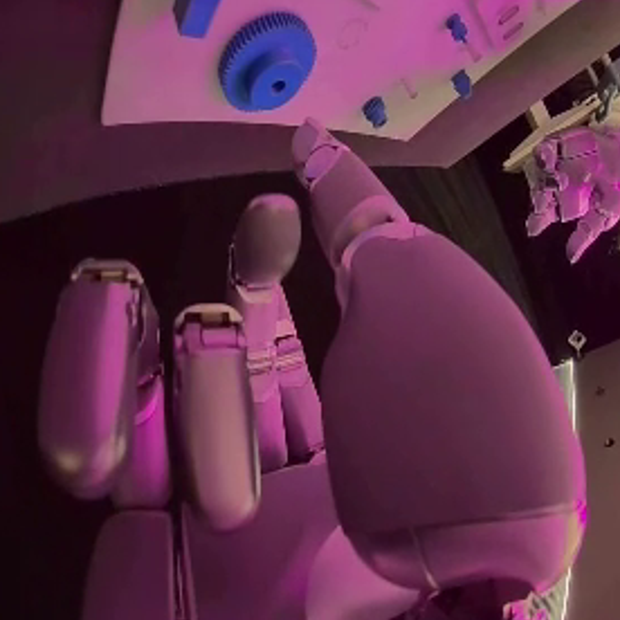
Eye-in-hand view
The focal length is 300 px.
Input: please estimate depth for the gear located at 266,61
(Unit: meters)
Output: It's roughly 0.144 m from the lens.
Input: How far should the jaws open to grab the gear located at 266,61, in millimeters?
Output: I'd say 57 mm.
